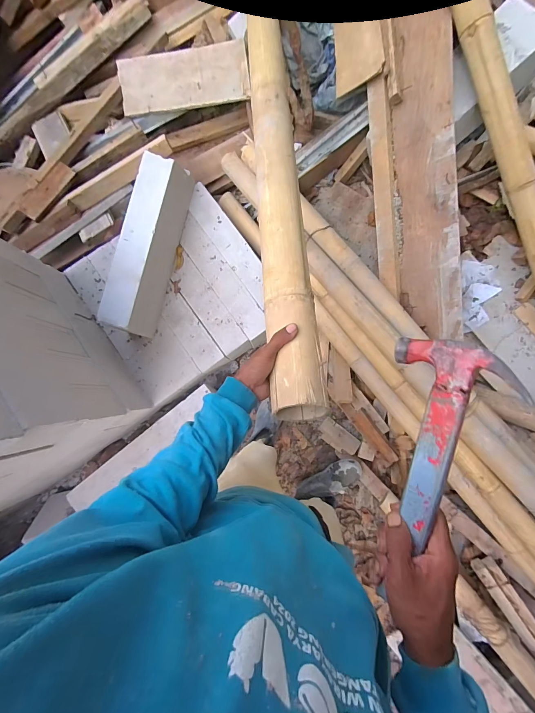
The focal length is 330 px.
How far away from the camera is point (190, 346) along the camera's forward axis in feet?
3.73

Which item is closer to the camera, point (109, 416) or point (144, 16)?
point (109, 416)

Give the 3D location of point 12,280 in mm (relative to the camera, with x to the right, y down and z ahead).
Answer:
(-640, -190, 824)

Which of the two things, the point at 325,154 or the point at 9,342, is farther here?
the point at 325,154

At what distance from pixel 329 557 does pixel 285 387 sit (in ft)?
0.73

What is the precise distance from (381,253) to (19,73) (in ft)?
5.07

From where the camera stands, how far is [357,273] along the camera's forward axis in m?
1.09

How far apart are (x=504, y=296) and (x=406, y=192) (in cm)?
54.6

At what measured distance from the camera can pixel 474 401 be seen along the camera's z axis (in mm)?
993

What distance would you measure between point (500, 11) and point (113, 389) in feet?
5.43

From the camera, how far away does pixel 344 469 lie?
1.21 m

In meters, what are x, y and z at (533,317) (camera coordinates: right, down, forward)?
(0.961, -0.139, 1.184)

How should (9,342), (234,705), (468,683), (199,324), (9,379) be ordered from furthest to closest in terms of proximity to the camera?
(199,324)
(9,342)
(9,379)
(468,683)
(234,705)

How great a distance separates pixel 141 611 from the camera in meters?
0.19

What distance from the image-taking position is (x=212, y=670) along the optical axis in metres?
0.18

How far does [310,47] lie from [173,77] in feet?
1.62

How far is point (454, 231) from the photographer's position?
1025mm

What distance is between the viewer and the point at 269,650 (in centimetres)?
20.5

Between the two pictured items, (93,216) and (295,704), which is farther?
(93,216)

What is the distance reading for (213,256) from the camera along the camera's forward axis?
1.17m

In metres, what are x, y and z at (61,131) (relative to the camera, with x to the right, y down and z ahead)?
(-0.798, -0.874, 1.272)

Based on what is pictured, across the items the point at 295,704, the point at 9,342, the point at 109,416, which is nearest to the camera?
the point at 295,704

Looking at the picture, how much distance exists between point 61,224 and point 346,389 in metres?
1.16
